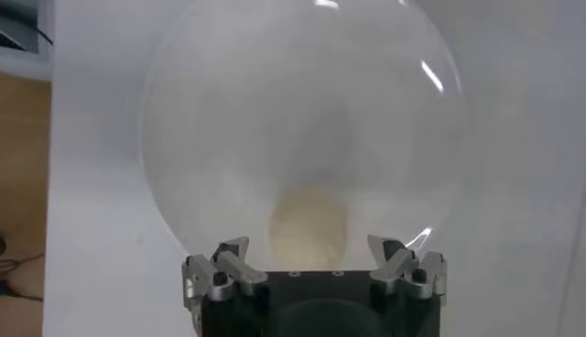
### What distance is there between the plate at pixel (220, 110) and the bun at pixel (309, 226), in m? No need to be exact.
~0.14 meters

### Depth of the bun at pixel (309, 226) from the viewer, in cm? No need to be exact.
~29 centimeters

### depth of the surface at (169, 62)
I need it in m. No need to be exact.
~0.26 meters

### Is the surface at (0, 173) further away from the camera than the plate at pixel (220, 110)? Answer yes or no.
Yes

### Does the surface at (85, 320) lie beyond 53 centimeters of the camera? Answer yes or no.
No

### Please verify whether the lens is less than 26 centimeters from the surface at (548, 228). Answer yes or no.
No

